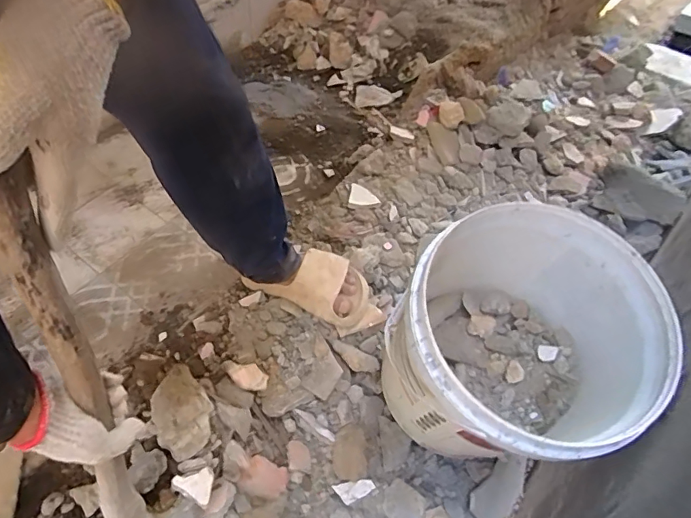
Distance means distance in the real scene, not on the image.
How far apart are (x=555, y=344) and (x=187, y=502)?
62.6 cm

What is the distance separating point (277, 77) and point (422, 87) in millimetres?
462

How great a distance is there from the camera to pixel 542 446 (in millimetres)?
524

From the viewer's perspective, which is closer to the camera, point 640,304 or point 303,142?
point 640,304

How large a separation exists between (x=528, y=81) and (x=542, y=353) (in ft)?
3.291

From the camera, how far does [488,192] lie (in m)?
1.138

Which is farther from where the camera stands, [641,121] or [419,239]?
[641,121]

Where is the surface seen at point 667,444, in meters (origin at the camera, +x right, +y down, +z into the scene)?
(0.349, 0.203, 0.547)

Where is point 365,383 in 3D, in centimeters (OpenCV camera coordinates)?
(3.4, 22.6, 86.9)

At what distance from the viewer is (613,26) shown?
5.724ft

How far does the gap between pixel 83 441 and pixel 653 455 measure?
0.604m

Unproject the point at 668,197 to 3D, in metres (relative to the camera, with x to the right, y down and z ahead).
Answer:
(0.684, -0.130, 1.080)

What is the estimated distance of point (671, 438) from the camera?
1.784ft

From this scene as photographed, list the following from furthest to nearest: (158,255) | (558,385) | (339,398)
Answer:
(158,255) > (339,398) > (558,385)

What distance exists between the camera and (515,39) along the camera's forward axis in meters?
1.426

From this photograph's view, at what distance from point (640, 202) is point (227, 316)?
3.055ft

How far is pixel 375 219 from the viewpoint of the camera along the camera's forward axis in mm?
1053

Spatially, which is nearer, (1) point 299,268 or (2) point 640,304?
(2) point 640,304

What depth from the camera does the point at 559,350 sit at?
0.748 m

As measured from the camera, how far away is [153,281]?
989 mm

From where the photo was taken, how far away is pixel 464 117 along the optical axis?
1162 mm

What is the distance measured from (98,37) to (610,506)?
0.642 metres

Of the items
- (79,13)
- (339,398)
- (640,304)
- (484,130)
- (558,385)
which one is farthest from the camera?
(484,130)
